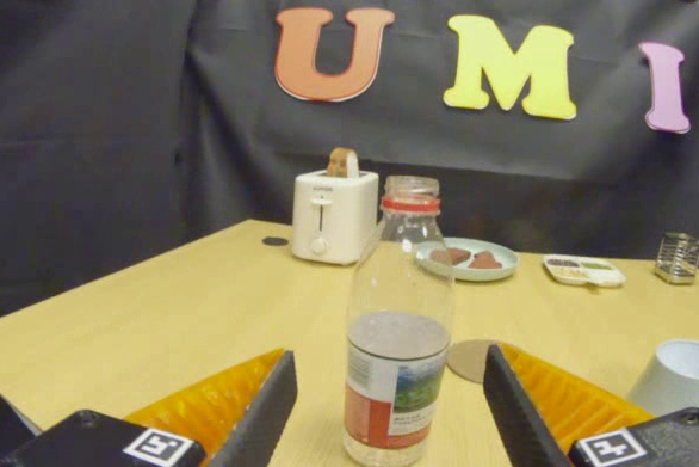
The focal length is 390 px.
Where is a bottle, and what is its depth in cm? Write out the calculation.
Position in the image: (403, 282)
Edge pixels: (347, 321), (450, 324)
Span in pixels = sqrt((450 - 347)^2 + (324 - 321)^2) = 103 px
Physical span ≈ 5.2 cm
Depth = focal length * physical span / span in pixels = 390 * 5.2 / 103 = 19.7 cm
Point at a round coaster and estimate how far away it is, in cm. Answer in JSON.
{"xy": [466, 354], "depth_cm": 37.1}
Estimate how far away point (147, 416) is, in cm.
8.0
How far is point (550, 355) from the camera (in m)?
0.371
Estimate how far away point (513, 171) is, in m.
0.923
